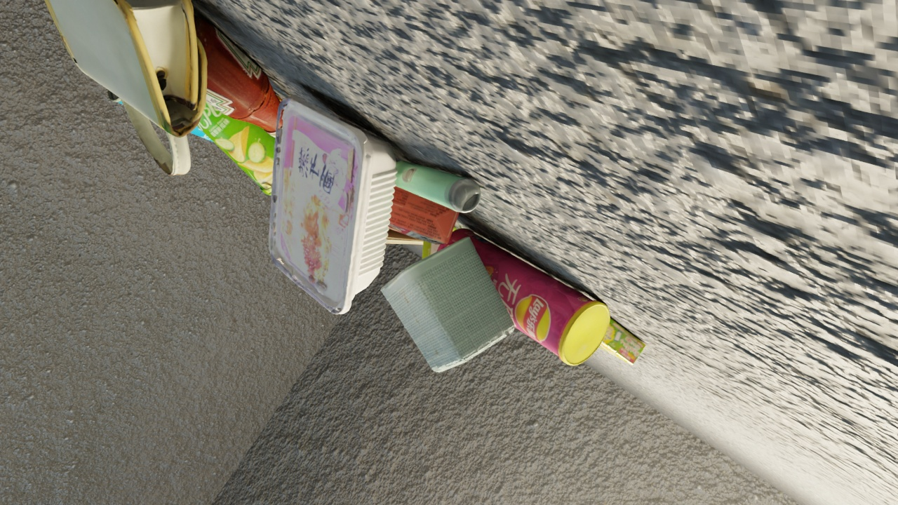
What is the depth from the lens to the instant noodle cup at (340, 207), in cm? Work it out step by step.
Edge pixels: (341, 121), (317, 302)
Actual size across the line of sight ≈ 16.9 cm
Size in pixels = √((341 - 317)² + (302 - 121)²) = 183 px
Focal length ≈ 640 px
Depth = focal length × actual size / size in pixels = 640 × 16.9 / 183 = 59.1 cm
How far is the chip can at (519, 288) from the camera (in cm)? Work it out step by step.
Edge pixels: (448, 243), (607, 330)
Actual size across the line of sight ≈ 20.1 cm
Size in pixels = √((607 - 448)² + (330 - 243)²) = 181 px
Depth = focal length × actual size / size in pixels = 640 × 20.1 / 181 = 71.1 cm
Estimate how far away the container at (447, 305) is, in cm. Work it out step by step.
Edge pixels: (421, 259), (473, 357)
Actual size across the line of sight ≈ 11.8 cm
Size in pixels = √((473 - 421)² + (357 - 259)²) = 111 px
Depth = focal length × actual size / size in pixels = 640 × 11.8 / 111 = 68.0 cm
